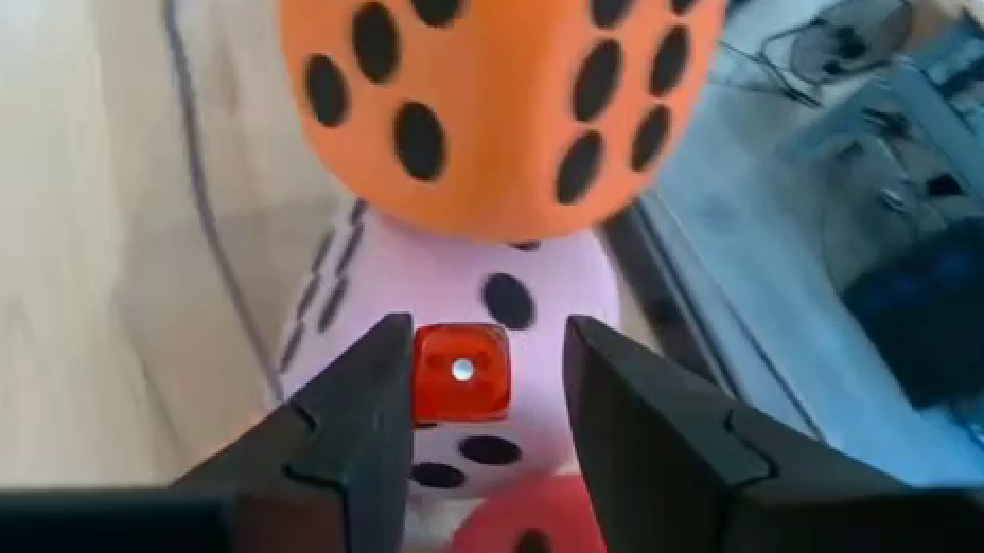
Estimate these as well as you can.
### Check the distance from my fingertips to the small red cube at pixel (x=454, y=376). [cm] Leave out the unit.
1.2

